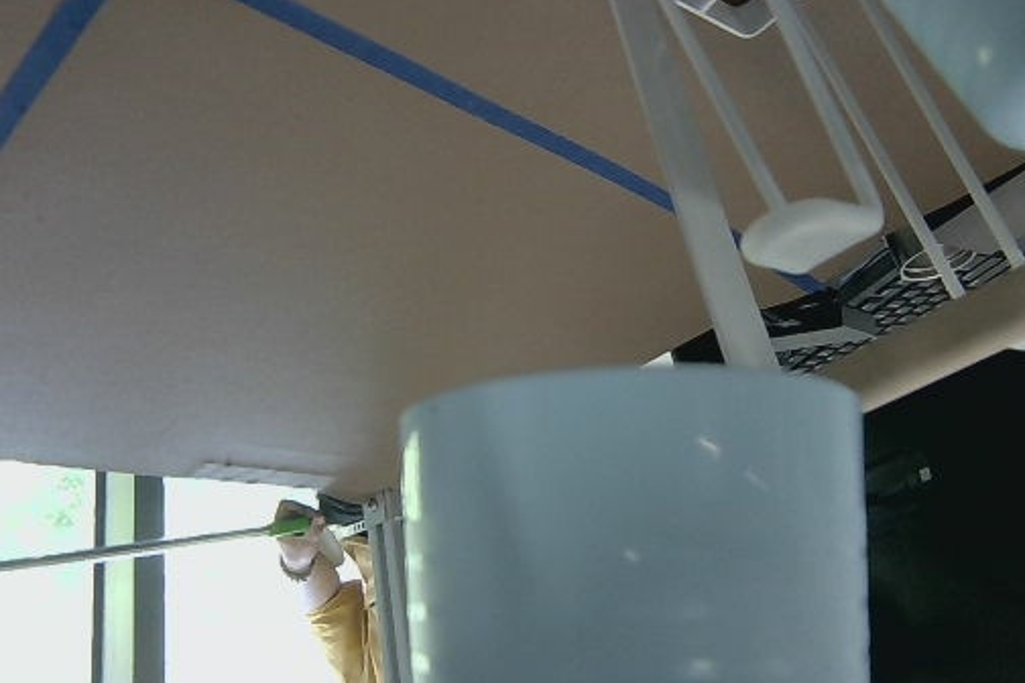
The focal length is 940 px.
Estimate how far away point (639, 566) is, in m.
0.105
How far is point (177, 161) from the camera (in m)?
0.355
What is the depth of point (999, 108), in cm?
13.8
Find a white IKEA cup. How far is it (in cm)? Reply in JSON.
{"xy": [637, 539], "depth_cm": 10.5}
